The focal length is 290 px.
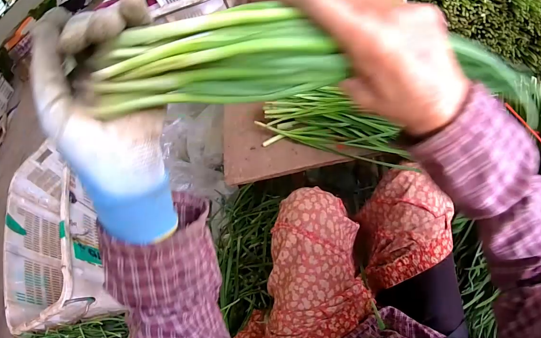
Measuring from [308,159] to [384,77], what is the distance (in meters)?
0.37

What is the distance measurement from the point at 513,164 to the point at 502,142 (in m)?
0.02

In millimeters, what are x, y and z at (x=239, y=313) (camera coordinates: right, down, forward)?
(-85, 347, 651)

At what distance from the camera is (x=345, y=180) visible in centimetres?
85.0

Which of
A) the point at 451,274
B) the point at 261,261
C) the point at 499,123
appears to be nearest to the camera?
the point at 499,123

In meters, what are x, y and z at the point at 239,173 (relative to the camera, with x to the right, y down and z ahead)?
(-0.058, 0.007, 0.538)

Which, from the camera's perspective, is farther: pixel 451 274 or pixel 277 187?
pixel 277 187

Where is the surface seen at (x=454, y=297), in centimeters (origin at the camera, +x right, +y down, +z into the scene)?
(30.5, 21.3, 38.6)

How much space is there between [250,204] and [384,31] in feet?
2.49

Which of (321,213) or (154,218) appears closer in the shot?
(154,218)

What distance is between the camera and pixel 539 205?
0.543ft

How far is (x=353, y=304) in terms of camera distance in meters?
0.41

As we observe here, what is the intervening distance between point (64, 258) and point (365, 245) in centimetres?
73.4

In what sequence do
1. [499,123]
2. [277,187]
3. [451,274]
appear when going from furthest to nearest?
[277,187] → [451,274] → [499,123]

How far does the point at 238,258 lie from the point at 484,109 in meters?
0.67

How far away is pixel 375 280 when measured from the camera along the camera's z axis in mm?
479

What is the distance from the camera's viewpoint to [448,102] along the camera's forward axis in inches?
6.13

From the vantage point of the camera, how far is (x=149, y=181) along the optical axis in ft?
0.56

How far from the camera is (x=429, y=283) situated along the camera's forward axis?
391 mm

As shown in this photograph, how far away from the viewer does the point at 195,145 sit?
2.914 feet

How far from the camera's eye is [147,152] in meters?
0.17

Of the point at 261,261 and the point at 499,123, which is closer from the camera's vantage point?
the point at 499,123

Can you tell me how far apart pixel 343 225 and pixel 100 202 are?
1.213 feet
